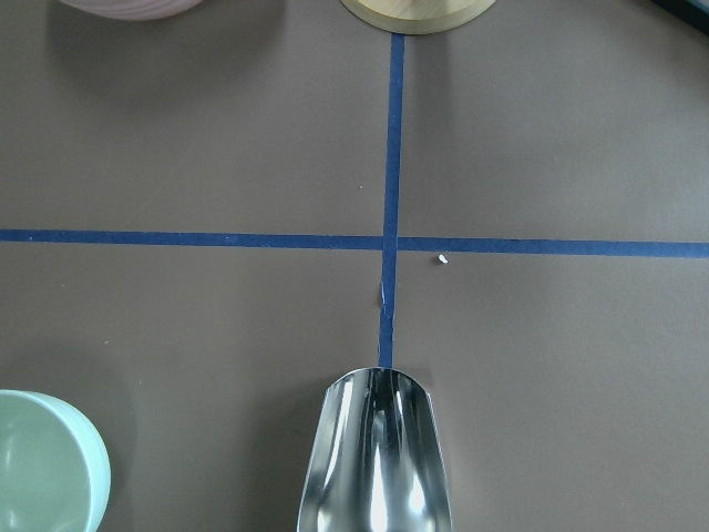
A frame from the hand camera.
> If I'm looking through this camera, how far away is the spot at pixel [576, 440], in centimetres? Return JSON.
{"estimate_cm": 34.6}
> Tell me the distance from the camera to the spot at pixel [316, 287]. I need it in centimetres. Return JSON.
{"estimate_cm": 37.7}
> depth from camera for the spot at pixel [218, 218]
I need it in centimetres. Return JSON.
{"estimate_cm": 39.1}
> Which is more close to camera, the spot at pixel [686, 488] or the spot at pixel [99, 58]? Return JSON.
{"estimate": "spot at pixel [686, 488]"}
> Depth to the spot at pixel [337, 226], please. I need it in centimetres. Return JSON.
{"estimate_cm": 37.8}
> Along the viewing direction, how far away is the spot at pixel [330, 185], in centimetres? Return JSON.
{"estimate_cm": 38.1}
